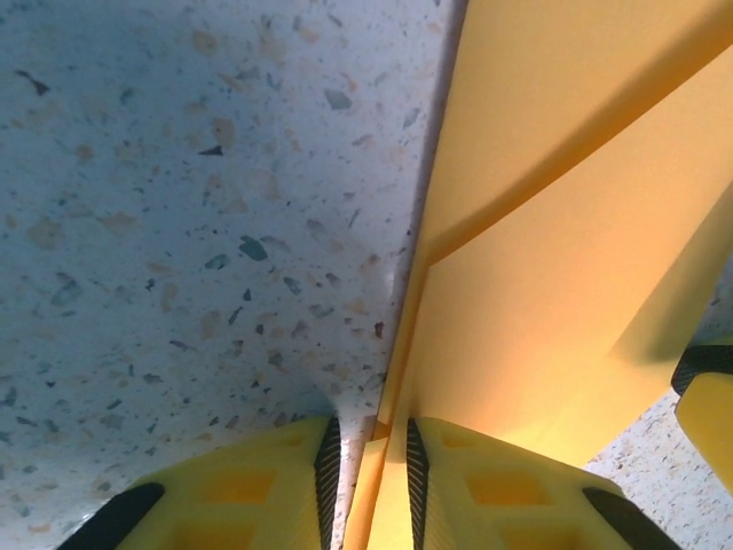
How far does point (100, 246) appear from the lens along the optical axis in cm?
6.4

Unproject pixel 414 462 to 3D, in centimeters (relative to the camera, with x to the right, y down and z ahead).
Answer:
(0.9, 3.4, 8.1)

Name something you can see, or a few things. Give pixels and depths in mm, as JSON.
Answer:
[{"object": "paper plane", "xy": [551, 288], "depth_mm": 97}]

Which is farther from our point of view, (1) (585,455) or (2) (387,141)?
(1) (585,455)

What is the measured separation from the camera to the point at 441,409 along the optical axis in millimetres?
98

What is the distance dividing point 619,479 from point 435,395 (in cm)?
9.4

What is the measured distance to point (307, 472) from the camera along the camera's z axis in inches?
2.60

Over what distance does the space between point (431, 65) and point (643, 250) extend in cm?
7.0

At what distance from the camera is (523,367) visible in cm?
10.3

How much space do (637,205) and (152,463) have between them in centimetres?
11.1

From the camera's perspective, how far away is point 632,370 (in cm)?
12.2

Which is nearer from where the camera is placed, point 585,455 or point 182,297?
point 182,297

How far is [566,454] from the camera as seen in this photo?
4.96 inches

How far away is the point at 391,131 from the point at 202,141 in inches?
1.14

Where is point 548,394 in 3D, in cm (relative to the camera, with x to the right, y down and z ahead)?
(4.5, 3.0, 11.1)

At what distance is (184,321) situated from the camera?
7.2 cm

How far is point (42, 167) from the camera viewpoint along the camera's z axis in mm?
57

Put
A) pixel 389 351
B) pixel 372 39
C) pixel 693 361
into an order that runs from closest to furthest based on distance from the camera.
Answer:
pixel 372 39 → pixel 389 351 → pixel 693 361
